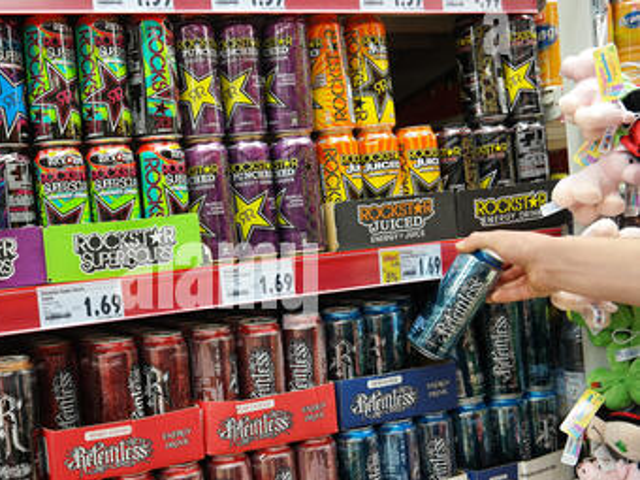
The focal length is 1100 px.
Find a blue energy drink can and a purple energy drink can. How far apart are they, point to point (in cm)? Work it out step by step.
Blue energy drink can: pixel (456, 304), depth ≈ 141.1 cm
Purple energy drink can: pixel (211, 198), depth ≈ 145.9 cm
Offset in the image plane ≈ 34.2 cm
Depth offset = 145.9 - 141.1 = 4.8 cm
Distance = √(offset in the image plane² + depth offset²) = √(34.2² + 4.8²) = 34.5 cm
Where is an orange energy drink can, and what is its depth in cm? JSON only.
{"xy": [330, 74], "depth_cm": 152.7}
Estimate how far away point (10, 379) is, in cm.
136.8
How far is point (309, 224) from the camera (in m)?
1.494
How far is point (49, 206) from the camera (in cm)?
139.3
